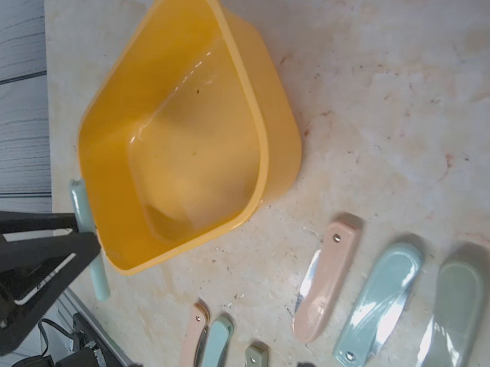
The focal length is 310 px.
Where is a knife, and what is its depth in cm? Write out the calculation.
Location: (328, 267)
Opposite edges: (299, 339), (346, 222)
Size in pixels = √((346 − 299)² + (339 − 222)²) = 126 px
Actual size ≈ 9.7 cm
Depth = focal length × actual size / size in pixels = 310 × 9.7 / 126 = 23.9 cm
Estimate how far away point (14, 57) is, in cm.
57.1
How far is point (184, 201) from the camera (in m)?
0.335
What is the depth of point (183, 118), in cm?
31.8
